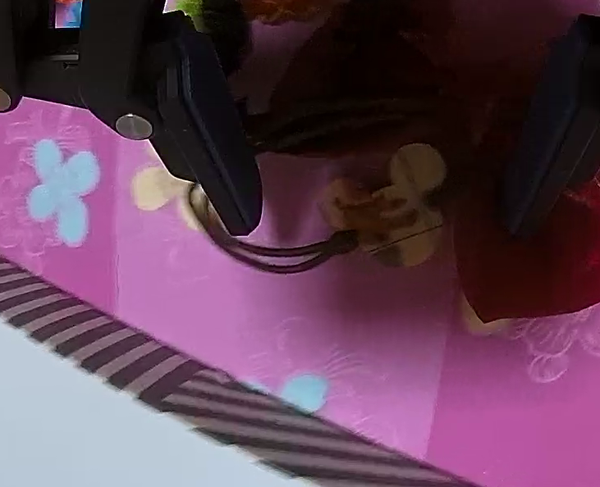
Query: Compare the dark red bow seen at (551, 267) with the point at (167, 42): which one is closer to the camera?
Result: point at (167, 42)
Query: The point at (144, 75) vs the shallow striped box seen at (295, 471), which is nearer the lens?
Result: point at (144, 75)
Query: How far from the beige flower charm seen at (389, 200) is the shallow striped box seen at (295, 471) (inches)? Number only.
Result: 3.0
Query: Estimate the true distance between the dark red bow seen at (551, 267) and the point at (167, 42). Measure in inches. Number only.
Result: 3.7
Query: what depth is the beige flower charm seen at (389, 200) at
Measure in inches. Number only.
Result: 5.3
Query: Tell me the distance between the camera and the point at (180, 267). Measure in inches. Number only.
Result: 6.6
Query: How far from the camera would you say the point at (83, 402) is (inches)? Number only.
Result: 7.4
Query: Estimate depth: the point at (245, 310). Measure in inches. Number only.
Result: 6.4
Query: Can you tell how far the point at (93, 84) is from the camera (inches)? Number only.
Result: 3.0
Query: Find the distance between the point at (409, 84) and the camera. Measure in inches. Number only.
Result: 5.2
